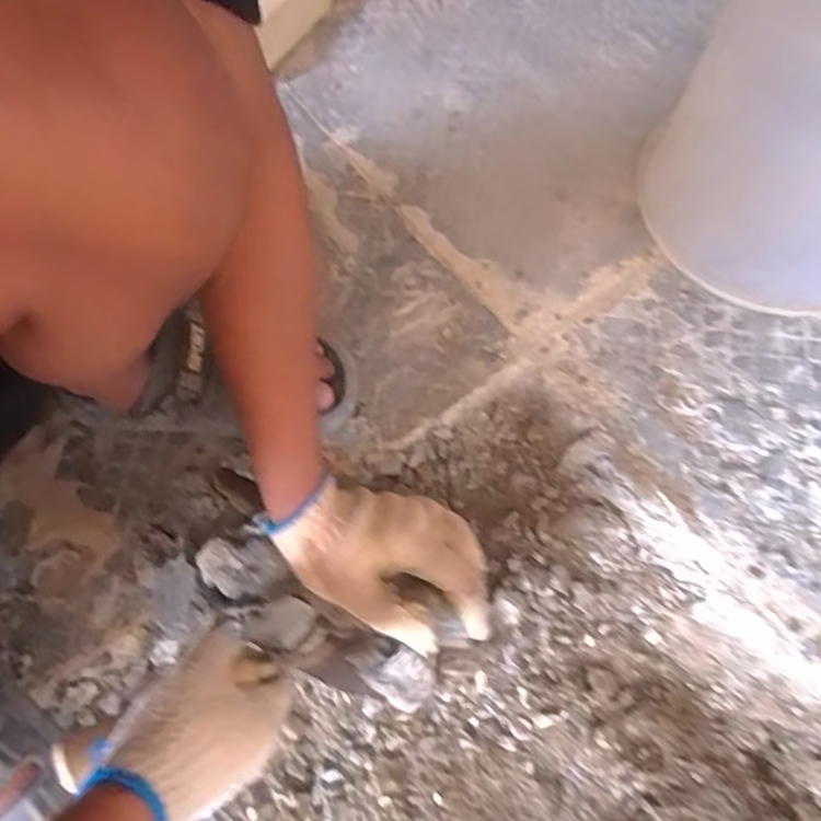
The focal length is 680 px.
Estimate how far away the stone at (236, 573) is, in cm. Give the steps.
Edges: (197, 568), (288, 568)
Physical span ≈ 6.9 cm
Span in the image = 288 - 197 = 91 px
Depth = focal length × physical span / span in the image = 680 × 6.9 / 91 = 51.6 cm
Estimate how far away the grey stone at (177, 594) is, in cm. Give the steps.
Edges: (156, 568), (198, 631)
Physical span ≈ 5.9 cm
Span in the image = √((198 - 156)² + (631 - 568)²) = 76 px
Depth = focal length × physical span / span in the image = 680 × 5.9 / 76 = 52.8 cm
